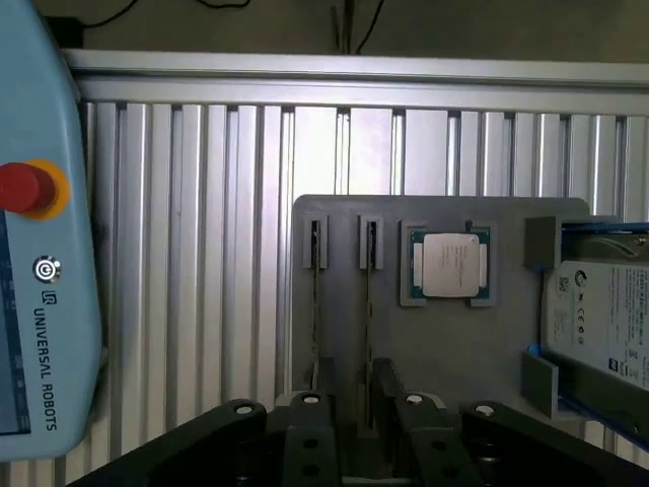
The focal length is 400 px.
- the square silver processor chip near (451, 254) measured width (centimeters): 3.8
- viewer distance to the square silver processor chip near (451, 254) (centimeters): 26.4
